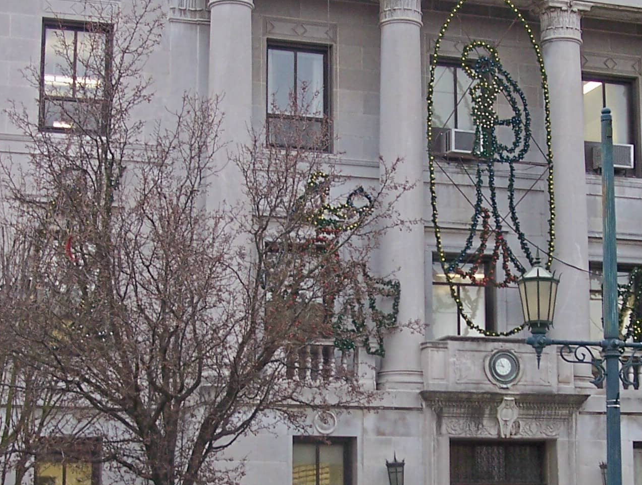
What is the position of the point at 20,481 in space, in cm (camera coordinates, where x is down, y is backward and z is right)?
(376, -2278, -472)

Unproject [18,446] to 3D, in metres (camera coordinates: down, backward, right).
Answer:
(3.19, -22.59, -4.72)

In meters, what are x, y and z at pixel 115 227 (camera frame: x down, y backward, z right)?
(-0.22, -21.16, -3.00)

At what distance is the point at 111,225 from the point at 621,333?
13.3 meters

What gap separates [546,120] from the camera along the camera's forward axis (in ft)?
98.9

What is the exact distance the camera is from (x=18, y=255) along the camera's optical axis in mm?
22443

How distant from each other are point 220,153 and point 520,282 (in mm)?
8169

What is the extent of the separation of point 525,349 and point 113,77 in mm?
9762

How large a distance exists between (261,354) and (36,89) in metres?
10.8

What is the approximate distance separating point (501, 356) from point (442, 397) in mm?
1488

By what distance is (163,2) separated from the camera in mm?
28865

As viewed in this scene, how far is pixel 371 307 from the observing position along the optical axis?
89.2 ft

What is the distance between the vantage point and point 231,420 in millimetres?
24263

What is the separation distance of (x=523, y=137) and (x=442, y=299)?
12.4 ft

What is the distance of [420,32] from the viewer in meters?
29.8

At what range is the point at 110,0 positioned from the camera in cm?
2817

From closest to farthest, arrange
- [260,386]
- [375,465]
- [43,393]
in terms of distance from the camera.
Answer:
[260,386], [43,393], [375,465]

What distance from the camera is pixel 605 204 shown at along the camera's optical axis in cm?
2108

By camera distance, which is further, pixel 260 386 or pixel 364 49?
pixel 364 49

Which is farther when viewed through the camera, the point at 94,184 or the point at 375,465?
the point at 375,465

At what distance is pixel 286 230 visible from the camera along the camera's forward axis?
20.4 metres

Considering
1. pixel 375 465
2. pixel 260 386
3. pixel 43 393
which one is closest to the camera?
pixel 260 386

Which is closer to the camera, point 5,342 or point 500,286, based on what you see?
point 5,342
